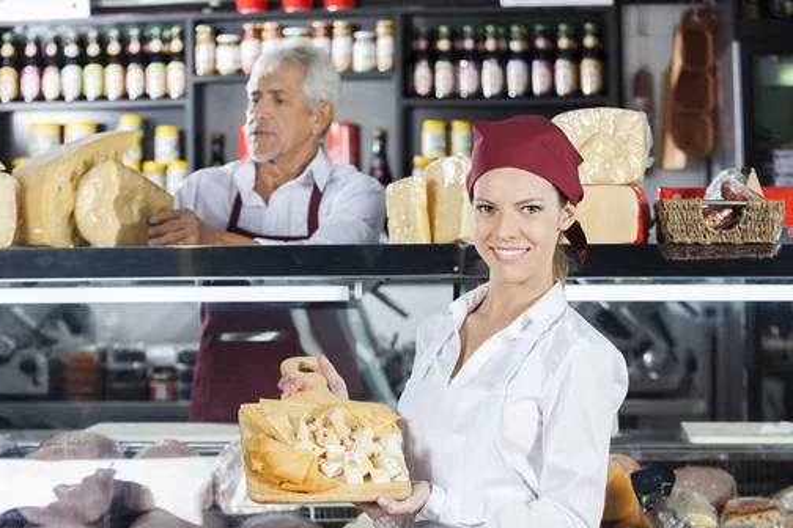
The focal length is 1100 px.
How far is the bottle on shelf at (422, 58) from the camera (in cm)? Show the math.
Edges: (421, 27), (421, 96)
Real size: about 33.2 cm
Apparent size = 96 - 27 = 69 px
Depth = focal length * real size / apparent size = 1100 * 33.2 / 69 = 529.3 cm
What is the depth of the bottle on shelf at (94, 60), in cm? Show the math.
Edges: (93, 29), (93, 100)
Real size: about 35.4 cm
Apparent size = 100 - 29 = 71 px
Depth = focal length * real size / apparent size = 1100 * 35.4 / 71 = 548.5 cm
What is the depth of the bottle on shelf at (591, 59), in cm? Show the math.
Edges: (592, 22), (591, 95)
Real size: about 34.9 cm
Apparent size = sqrt((592 - 591)^2 + (95 - 22)^2) = 73 px
Depth = focal length * real size / apparent size = 1100 * 34.9 / 73 = 525.9 cm
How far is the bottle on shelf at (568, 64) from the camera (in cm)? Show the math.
Edges: (566, 23), (566, 96)
Real size: about 35.0 cm
Apparent size = 96 - 23 = 73 px
Depth = focal length * real size / apparent size = 1100 * 35.0 / 73 = 527.4 cm
